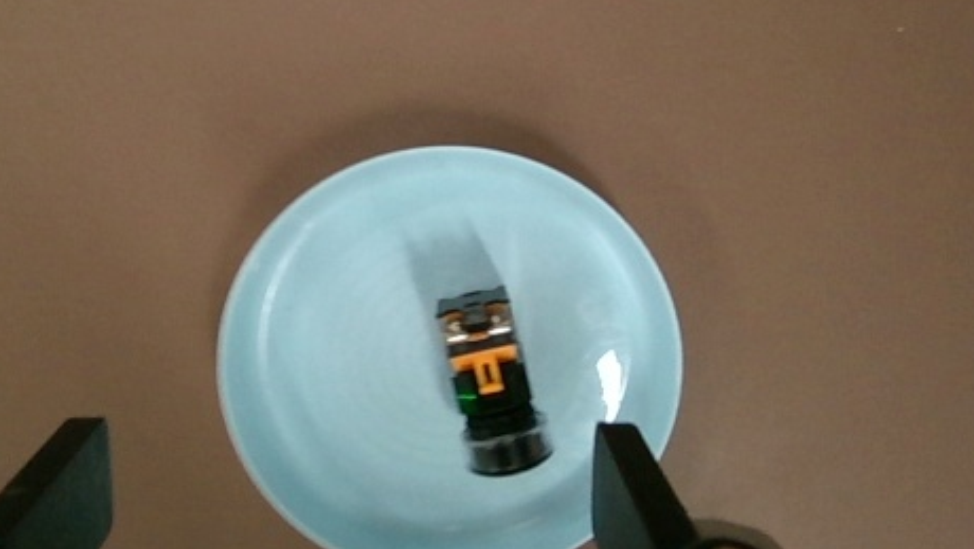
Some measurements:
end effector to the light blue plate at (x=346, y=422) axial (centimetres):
17.8
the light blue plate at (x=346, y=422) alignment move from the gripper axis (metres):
left by 0.014, then down by 0.067
